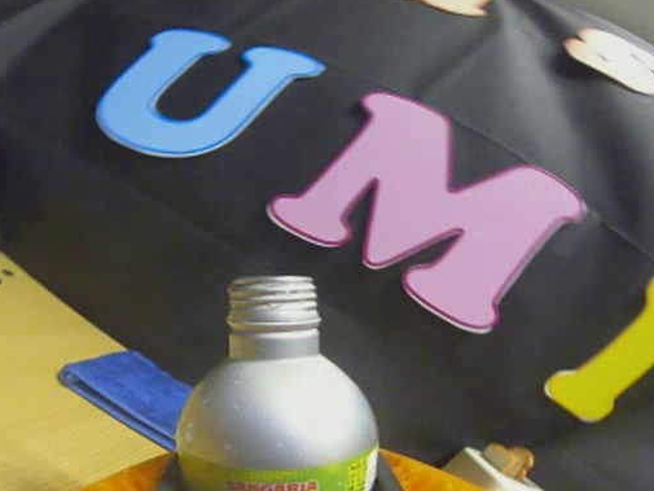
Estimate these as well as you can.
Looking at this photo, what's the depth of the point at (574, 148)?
roughly 63.2 centimetres
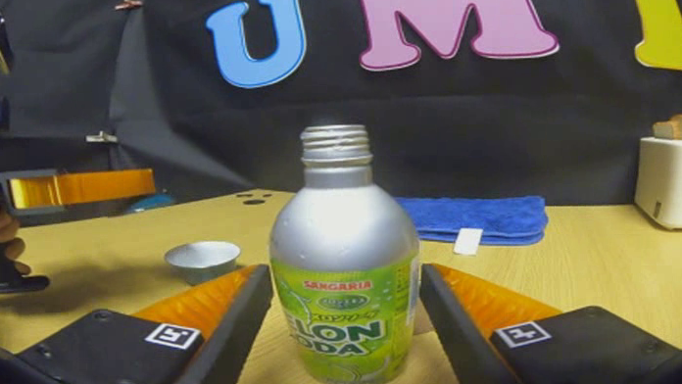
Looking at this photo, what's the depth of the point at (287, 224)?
roughly 14.6 centimetres
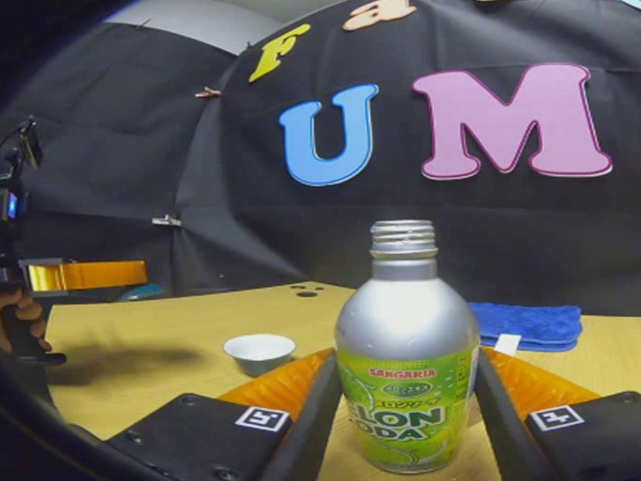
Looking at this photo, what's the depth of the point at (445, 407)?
roughly 9.8 centimetres
